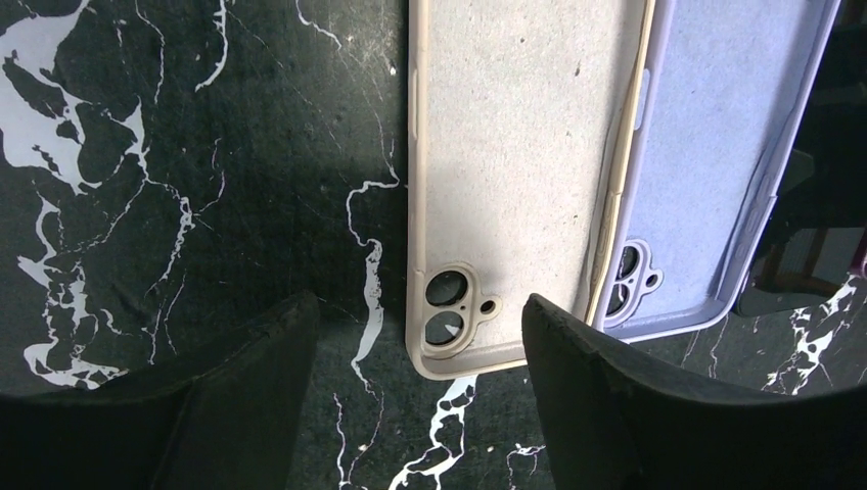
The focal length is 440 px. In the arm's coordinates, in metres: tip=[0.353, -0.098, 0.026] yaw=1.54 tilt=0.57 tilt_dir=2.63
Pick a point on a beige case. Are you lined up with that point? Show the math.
Beige case: pixel (521, 63)
Where the gripper would land: (411, 290)
Gap right in the picture: about 0.035 m
Gap up in the picture: about 0.075 m
Picture right, in the arm's axes = (cos(yaw), sin(yaw)) = (cos(1.54), sin(1.54)) = (0.031, 1.000)
Picture up, in the arm's axes = (-sin(yaw), cos(yaw)) = (-1.000, 0.031)
Move = gap right * picture right + gap up * picture up = 0.035 * (0.031, 1.000) + 0.075 * (-1.000, 0.031) = (-0.074, 0.037) m
Target = tip + move = (0.353, -0.098) + (-0.074, 0.037) = (0.279, -0.061) m
Length of the move = sqrt((-0.074)^2 + 0.037^2) = 0.083 m
Lined up (within 0.02 m)? 0.083 >= 0.02, so no
